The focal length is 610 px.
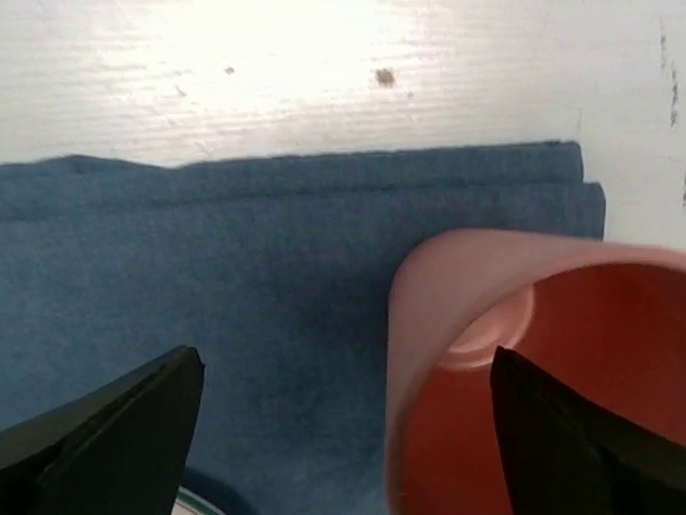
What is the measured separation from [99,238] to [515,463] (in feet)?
0.555

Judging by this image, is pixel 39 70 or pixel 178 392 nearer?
pixel 178 392

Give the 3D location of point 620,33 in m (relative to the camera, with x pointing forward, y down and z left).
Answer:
(0.221, -0.082, -0.102)

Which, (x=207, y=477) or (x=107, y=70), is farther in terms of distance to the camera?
(x=207, y=477)

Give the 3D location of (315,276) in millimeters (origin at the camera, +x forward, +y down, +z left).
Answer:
(229, 7, 10)

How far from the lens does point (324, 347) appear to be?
0.235 meters

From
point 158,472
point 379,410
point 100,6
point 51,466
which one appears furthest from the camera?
point 379,410

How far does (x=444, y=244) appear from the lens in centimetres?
20.2

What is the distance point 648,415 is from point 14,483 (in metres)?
0.153

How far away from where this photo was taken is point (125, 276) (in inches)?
8.94

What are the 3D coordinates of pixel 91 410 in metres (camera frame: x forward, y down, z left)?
(0.100, 0.025, 0.041)

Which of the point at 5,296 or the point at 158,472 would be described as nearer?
the point at 158,472

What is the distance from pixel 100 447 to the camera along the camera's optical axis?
9.2 centimetres

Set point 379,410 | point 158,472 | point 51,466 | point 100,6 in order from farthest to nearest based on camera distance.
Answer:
1. point 379,410
2. point 100,6
3. point 158,472
4. point 51,466

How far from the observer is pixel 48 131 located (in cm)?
22.0

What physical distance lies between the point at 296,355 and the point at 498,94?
124mm

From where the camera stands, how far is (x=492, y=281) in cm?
11.4

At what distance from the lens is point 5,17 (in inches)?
8.36

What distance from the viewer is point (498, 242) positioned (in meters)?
0.166

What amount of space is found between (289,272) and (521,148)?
98 millimetres

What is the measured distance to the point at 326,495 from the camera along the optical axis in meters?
0.249

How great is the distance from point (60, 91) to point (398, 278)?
0.444 ft

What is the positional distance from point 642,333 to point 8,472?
15.2 cm
